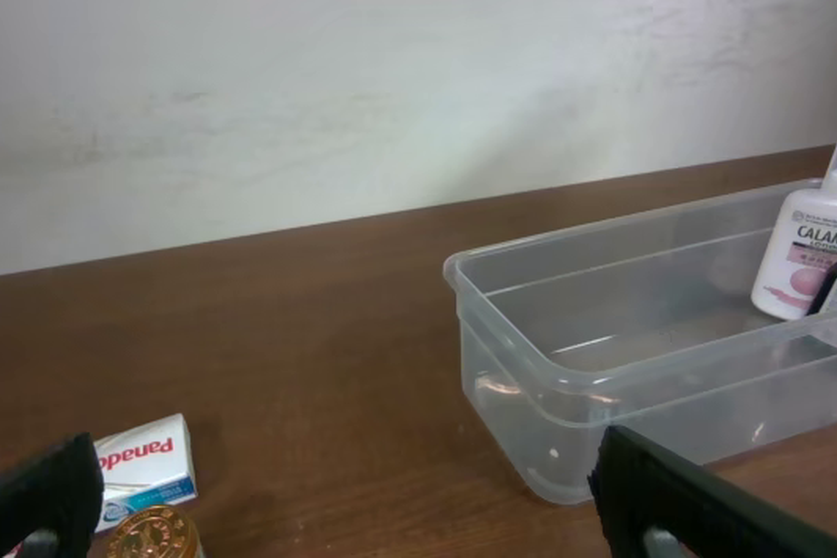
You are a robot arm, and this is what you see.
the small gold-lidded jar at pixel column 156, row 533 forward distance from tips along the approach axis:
3 in
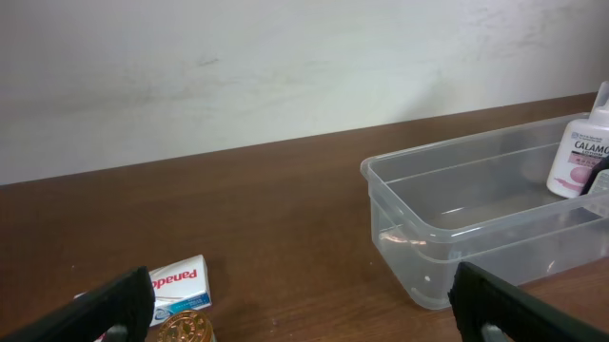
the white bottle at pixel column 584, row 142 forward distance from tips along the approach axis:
10 in
